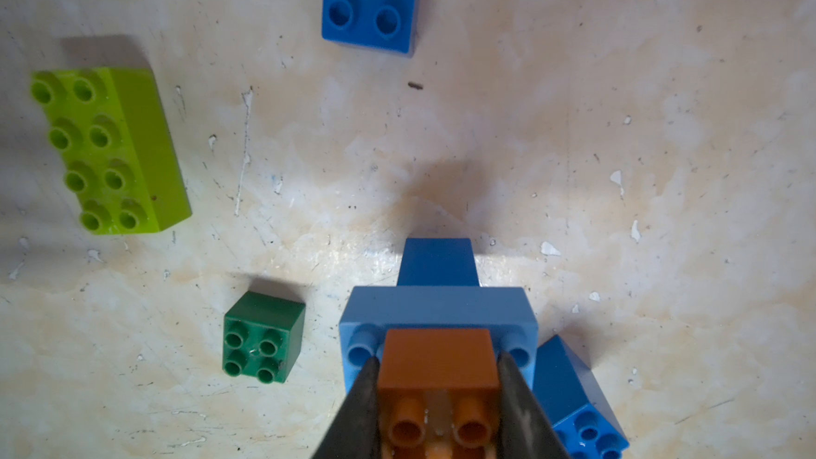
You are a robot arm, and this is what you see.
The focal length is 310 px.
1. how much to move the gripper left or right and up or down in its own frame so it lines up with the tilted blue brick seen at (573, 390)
2.4 inches right, then 1.9 inches down.
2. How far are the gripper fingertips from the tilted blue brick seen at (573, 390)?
Around 3.2 inches.
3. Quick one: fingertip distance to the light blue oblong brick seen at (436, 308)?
Around 0.7 inches.
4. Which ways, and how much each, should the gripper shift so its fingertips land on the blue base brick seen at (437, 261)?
0.0 inches left, then 0.1 inches up, then 1.8 inches forward.
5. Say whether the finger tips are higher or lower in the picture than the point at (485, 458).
Higher.
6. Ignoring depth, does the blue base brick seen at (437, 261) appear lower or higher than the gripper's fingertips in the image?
Higher.
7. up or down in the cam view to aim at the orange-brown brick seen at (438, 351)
Up.
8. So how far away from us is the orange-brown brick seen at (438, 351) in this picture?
Around 3.4 inches.
